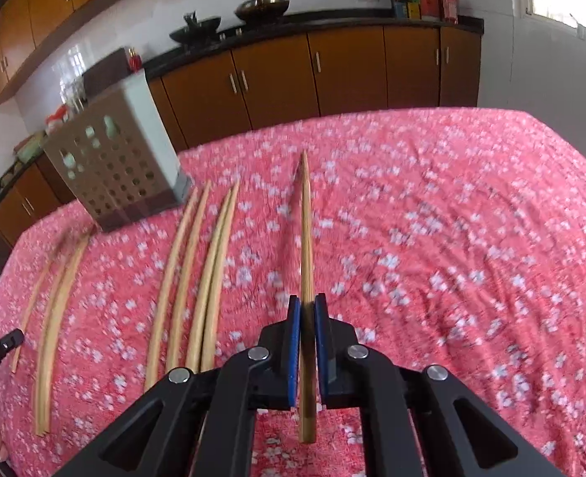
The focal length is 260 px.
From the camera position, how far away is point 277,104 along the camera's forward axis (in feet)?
4.09

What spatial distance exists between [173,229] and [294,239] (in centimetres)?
12.5

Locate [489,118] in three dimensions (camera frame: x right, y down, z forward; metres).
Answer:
(0.326, -0.202, 0.301)

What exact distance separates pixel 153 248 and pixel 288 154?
177mm

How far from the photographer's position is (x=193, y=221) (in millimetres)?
237

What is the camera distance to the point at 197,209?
0.816 feet

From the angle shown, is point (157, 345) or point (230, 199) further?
point (230, 199)

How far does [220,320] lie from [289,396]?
0.10m

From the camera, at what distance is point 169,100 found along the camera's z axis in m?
1.10

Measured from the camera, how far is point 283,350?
8.2cm

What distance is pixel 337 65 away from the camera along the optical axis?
3.674 feet

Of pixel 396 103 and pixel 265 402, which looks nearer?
pixel 265 402

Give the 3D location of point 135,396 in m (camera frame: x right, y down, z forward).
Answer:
(-0.109, 0.106, 0.125)

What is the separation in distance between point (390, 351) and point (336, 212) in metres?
0.12

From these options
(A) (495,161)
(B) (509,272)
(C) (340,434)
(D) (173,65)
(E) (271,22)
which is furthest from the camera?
(E) (271,22)

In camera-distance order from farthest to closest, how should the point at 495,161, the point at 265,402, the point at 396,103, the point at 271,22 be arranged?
the point at 396,103, the point at 271,22, the point at 495,161, the point at 265,402

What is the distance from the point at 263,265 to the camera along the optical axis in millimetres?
182

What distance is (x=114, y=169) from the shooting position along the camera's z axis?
0.688ft

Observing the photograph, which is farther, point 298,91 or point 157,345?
point 298,91

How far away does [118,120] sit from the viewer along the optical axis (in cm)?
17.4

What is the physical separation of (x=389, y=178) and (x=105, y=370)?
0.30 m

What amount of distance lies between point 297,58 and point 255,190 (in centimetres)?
119.6

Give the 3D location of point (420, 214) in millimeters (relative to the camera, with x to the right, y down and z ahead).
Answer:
(102, -19, 188)
